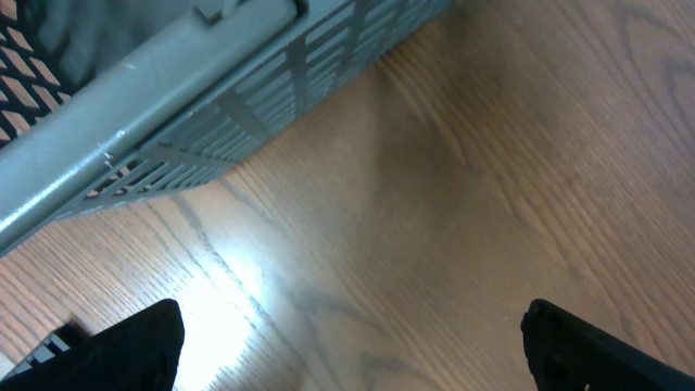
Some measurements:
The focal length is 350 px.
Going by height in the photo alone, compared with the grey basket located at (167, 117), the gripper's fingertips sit lower.
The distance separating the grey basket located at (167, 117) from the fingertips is 68 millimeters.
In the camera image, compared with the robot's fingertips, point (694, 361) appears lower.
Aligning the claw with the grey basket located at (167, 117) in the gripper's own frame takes 41 millimeters to the left and 53 millimeters up.
